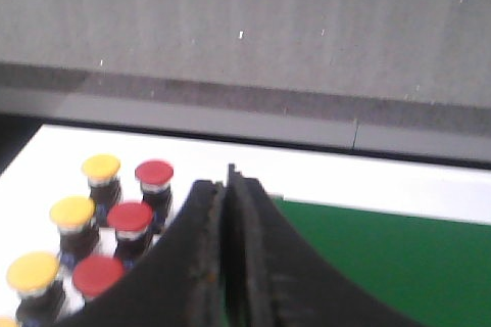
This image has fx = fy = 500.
Suppose the planner flips the frame vertically. Which side, left or right, holds the yellow button at (x=34, y=271)?
A: left B: right
A

Suppose the yellow button at (x=34, y=271) was the goal and the gripper had been traveling to the right as the camera sees it. Has it stopped short or overshot?
A: overshot B: stopped short
A

If I poke the red button at (x=97, y=272) on its left side, will it slide toward the centre of the photo?
A: no B: yes
B

Is the gripper's left side, from the camera's view, the side facing the red button at (x=97, y=272)?
A: no B: yes
B

